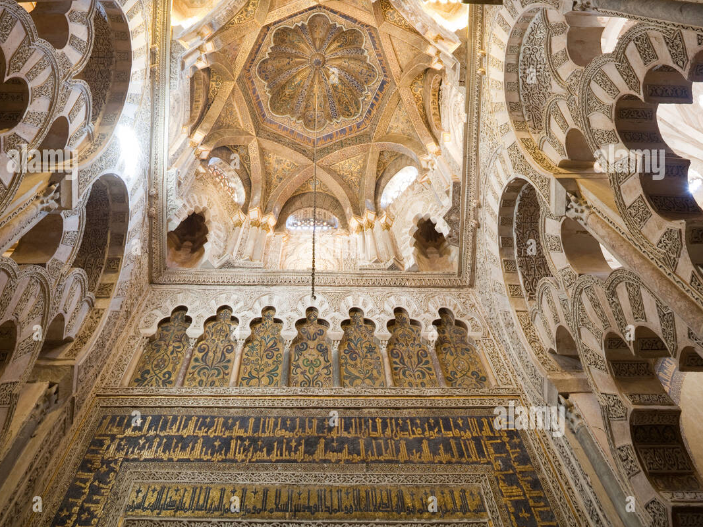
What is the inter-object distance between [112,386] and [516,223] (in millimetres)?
6613

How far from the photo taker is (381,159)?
11.3 metres

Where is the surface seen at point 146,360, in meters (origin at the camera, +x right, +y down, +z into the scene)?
(-3.18, 1.51, 6.75)

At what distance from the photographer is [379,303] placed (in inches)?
309

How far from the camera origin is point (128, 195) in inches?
262

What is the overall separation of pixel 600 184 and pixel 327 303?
4387 mm

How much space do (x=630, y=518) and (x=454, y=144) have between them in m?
6.51

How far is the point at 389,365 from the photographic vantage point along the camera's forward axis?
6.87m

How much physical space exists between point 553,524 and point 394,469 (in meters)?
1.79

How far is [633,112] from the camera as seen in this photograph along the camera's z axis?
4.70 m

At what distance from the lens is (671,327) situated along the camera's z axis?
4152mm

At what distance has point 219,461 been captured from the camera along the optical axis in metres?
5.30

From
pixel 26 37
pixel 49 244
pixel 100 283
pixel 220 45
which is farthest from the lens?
pixel 220 45

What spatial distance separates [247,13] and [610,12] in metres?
7.72

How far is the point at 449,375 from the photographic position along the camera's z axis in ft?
22.7

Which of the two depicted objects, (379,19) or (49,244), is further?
(379,19)

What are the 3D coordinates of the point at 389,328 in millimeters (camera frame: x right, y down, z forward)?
(641, 1110, 7586)

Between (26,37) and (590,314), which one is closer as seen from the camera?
(26,37)

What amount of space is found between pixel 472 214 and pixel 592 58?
3126 millimetres

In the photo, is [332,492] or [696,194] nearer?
[332,492]

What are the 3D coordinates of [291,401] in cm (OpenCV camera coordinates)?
(-84, 193, 613)

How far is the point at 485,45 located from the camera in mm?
7257

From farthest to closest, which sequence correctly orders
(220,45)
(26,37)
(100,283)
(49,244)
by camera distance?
(220,45) > (100,283) > (49,244) > (26,37)
